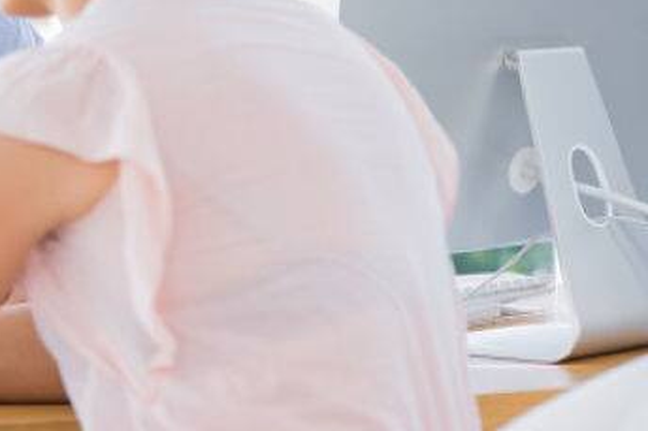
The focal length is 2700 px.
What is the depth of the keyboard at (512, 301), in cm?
271.4
